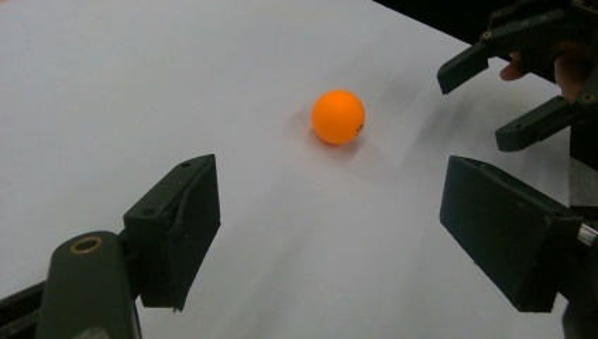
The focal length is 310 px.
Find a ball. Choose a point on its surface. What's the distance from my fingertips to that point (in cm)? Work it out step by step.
Where the fingertips would meet: pixel (326, 175), depth ≈ 11.2 cm
Ball: pixel (339, 117), depth ≈ 21.5 cm
Forward = object depth - fingertip depth = 21.5 - 11.2 = 10.3 cm
Right of the fingertips ≈ 1.8 cm
Down from the fingertips ≈ -3.8 cm
Straight-line distance = √(forward² + right² + down²) = √(10.3² + 1.8² + (-3.8)²) = 11.1 cm
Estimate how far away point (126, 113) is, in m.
0.221
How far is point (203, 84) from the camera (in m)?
0.255
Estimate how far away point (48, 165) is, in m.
0.186
